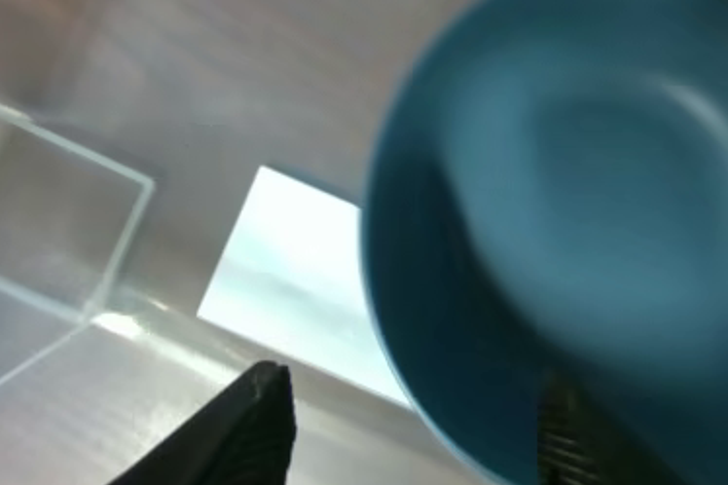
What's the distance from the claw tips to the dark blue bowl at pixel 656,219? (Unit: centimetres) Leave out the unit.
17.9
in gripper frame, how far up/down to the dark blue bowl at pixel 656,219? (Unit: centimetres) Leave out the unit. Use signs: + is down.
4.2
